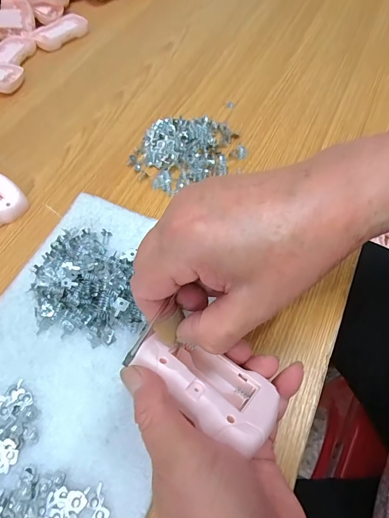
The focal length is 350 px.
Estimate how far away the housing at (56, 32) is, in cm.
56.5
